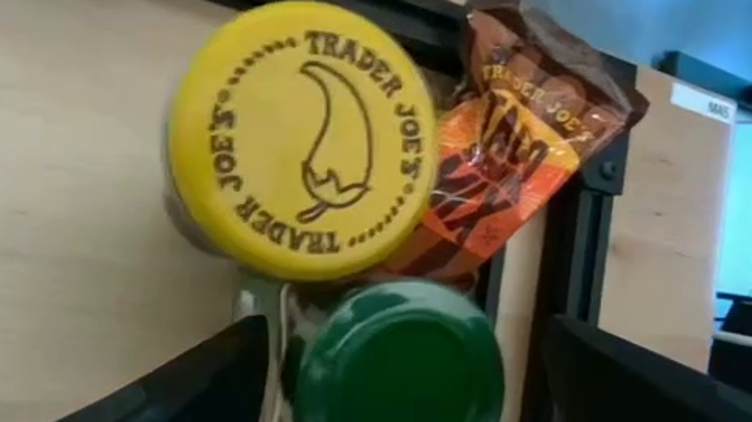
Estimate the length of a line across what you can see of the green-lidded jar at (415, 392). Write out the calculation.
Real size ≈ 4.4 cm
Edge pixels: (294, 419), (504, 374)
Apparent size = √((504 − 294)² + (419 − 374)²) = 215 px
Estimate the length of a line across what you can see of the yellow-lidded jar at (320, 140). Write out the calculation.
Real size ≈ 4.8 cm
Edge pixels: (167, 140), (435, 140)
Apparent size = 435 − 167 = 268 px
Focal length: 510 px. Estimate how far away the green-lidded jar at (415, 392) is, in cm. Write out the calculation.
Depth = focal length × real size / apparent size = 510 × 4.4 / 215 = 10.4 cm
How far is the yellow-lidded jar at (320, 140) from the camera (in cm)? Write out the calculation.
Depth = focal length × real size / apparent size = 510 × 4.8 / 268 = 9.1 cm
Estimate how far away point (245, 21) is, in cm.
8.4
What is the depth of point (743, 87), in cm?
156.0
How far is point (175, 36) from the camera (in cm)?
17.9
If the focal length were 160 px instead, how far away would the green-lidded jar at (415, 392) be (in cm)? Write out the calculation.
Depth = focal length × real size / apparent size = 160 × 4.4 / 215 = 3.3 cm
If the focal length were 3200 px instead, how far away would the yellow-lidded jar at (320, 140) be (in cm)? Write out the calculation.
Depth = focal length × real size / apparent size = 3200 × 4.8 / 268 = 57.3 cm
